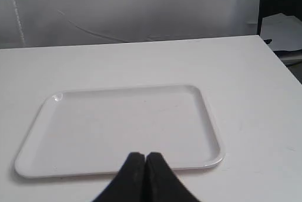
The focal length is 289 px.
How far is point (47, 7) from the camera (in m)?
0.758
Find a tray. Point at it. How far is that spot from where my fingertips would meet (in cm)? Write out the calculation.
Where the fingertips would meet: pixel (144, 189), depth ≈ 12.0 cm
Tray: pixel (124, 125), depth ≈ 43.5 cm
Ahead = object depth - fingertip depth = 43.5 - 12.0 = 31.5 cm
Right of the fingertips ≈ -2.6 cm
Down from the fingertips ≈ -0.6 cm
Distance = √(ahead² + right² + down²) = √(31.5² + (-2.6)² + (-0.6)²) = 31.6 cm
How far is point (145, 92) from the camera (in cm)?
50.6
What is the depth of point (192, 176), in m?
0.347
